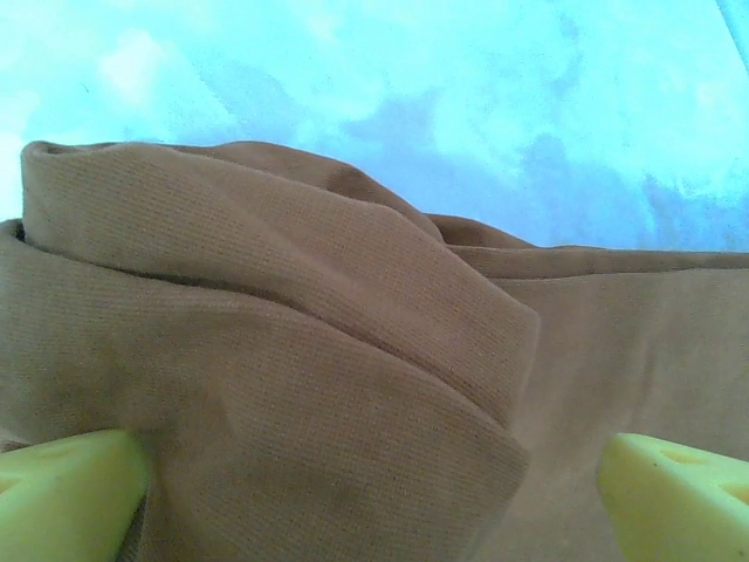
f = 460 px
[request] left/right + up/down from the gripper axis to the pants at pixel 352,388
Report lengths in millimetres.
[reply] 3 millimeters left; 20 millimeters up.
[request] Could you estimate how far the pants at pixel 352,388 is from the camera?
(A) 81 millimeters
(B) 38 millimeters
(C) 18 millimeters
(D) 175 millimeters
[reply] (A) 81 millimeters
